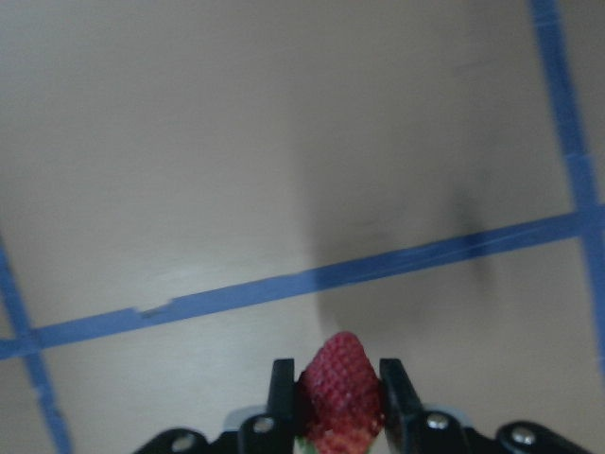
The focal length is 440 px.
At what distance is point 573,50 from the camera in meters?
0.16

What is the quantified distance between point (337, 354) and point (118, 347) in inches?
4.13

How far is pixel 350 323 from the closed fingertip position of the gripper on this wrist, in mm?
30

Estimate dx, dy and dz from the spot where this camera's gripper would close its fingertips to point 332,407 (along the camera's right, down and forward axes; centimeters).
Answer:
(-0.4, -0.5, -3.0)

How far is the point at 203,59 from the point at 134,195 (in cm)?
6.2

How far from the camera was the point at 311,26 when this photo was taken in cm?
16.8

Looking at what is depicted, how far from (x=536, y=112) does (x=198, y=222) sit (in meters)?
0.14

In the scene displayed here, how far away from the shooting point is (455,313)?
180mm

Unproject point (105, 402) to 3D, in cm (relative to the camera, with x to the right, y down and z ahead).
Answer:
(-8.9, 7.8, 19.6)

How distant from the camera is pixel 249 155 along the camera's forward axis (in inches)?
6.93

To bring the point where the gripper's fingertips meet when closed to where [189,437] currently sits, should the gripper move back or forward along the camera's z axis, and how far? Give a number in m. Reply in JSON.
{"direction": "back", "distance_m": 0.055}

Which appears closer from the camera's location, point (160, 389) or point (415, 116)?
point (415, 116)

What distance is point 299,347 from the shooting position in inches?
7.34

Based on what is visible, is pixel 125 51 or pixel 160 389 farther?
pixel 160 389

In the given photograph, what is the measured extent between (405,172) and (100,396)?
0.17 m

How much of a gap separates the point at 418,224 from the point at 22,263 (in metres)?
0.17

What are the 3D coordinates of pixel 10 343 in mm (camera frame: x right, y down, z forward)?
(-131, 51, 195)

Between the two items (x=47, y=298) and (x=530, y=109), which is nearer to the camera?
(x=530, y=109)

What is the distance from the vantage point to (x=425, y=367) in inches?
7.24

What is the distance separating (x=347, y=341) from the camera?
0.15 metres

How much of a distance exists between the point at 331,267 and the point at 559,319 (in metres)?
0.10

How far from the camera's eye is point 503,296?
178mm

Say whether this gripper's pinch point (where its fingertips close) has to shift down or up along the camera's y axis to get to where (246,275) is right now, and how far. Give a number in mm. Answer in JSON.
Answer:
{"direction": "up", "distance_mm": 38}

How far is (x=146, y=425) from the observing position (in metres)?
0.20

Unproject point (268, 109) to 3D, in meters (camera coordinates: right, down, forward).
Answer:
(-0.014, -0.047, 0.173)
